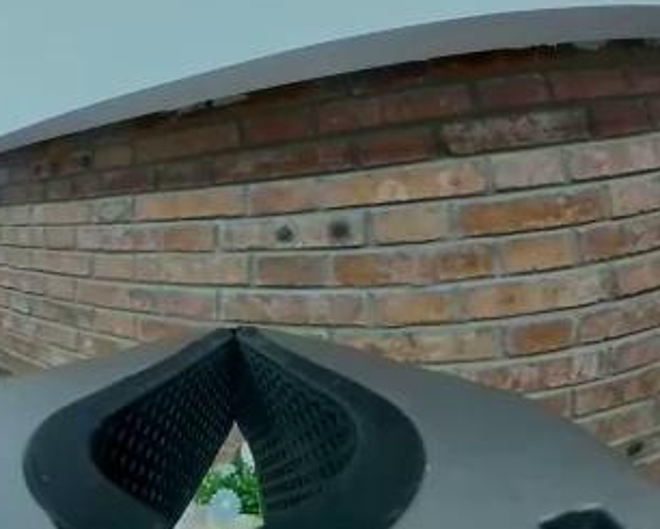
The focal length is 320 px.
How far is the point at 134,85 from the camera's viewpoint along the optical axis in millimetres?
370

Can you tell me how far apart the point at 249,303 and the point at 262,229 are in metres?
0.12

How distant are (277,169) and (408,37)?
0.903 ft

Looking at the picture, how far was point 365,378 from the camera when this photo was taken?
0.298 feet

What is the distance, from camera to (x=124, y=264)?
570 mm

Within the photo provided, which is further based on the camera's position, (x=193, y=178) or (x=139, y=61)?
(x=193, y=178)

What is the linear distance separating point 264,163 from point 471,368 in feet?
1.46

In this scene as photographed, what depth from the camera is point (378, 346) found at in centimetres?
51.5

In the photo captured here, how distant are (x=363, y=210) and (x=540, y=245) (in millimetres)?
264

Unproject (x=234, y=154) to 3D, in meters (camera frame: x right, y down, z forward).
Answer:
(-0.158, -0.180, 0.507)

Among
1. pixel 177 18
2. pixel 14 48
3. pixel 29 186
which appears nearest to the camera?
pixel 177 18

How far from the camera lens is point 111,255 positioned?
57.4cm

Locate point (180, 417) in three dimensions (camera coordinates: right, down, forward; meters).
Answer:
(-0.040, 0.047, 0.089)

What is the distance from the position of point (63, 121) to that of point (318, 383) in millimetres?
660

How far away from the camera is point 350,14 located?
319 millimetres

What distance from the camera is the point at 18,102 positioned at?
0.41 m

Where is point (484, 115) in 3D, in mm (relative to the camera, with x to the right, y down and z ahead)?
(238, -203, 447)

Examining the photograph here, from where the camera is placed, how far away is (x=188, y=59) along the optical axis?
0.35 m

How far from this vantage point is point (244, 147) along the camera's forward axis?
0.50 m

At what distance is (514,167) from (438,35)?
0.22 m

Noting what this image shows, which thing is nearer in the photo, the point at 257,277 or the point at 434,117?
the point at 434,117

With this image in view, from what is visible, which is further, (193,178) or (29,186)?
(29,186)

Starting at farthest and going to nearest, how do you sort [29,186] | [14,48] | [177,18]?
[29,186]
[14,48]
[177,18]
